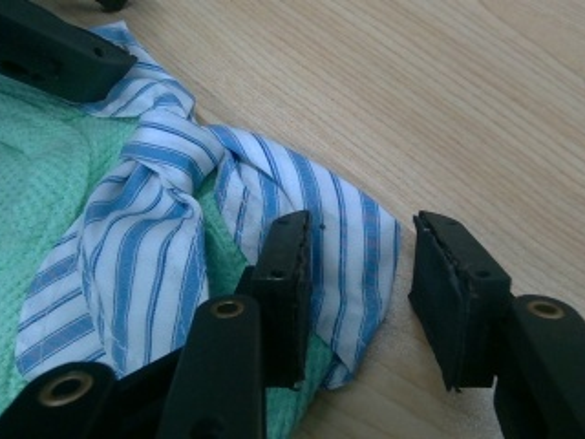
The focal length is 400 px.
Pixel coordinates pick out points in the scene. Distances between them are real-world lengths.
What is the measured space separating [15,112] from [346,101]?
0.103 m

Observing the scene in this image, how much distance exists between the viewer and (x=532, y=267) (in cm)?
10.4

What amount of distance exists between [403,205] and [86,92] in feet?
0.331

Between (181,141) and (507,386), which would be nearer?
(507,386)

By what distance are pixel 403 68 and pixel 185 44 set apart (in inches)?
3.08

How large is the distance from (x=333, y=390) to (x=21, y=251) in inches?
3.72

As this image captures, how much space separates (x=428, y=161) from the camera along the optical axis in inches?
4.69

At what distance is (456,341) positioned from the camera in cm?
7.1

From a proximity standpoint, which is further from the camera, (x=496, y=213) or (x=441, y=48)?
(x=441, y=48)

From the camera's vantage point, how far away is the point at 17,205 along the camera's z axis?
0.404 ft

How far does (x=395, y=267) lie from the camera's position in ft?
0.313

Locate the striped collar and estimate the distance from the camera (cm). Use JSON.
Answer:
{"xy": [346, 238], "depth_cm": 9.0}

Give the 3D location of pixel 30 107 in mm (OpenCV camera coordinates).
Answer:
(-81, -35, 132)

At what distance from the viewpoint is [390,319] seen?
10.6cm

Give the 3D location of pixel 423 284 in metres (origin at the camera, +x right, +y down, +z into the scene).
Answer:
(0.029, 0.014, 0.085)

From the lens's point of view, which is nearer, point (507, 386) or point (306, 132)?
point (507, 386)

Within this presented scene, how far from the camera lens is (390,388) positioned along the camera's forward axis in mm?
101

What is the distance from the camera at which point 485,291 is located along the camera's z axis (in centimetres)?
6.5
